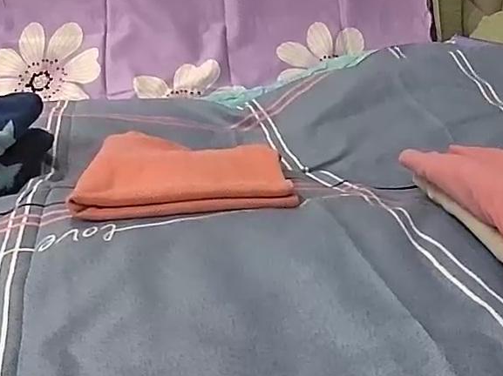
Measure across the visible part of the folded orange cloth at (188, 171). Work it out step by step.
Real span: about 18.6 cm
Edge pixels: (77, 179), (281, 165)
Span in the image = sqrt((281 - 77)^2 + (179 - 165)^2) = 204 px
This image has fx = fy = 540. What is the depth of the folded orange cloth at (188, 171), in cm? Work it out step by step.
Depth = focal length * real span / span in the image = 540 * 18.6 / 204 = 49.2 cm
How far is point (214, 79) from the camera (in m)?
0.983
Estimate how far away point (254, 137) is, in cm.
73.6
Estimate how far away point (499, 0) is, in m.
1.161
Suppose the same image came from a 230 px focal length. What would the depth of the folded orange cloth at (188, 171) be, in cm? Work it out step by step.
Depth = focal length * real span / span in the image = 230 * 18.6 / 204 = 21.0 cm
